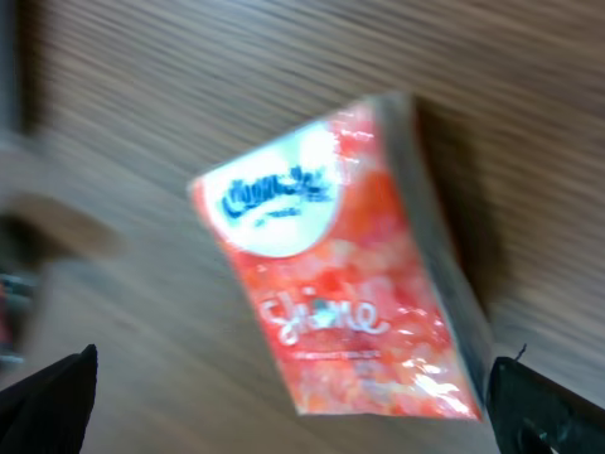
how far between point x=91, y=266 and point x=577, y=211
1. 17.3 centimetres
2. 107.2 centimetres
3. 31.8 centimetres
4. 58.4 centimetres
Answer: 1
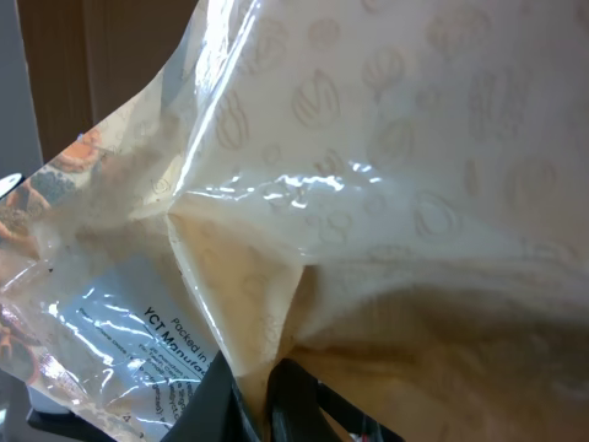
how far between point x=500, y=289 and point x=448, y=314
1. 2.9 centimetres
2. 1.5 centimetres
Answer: 2
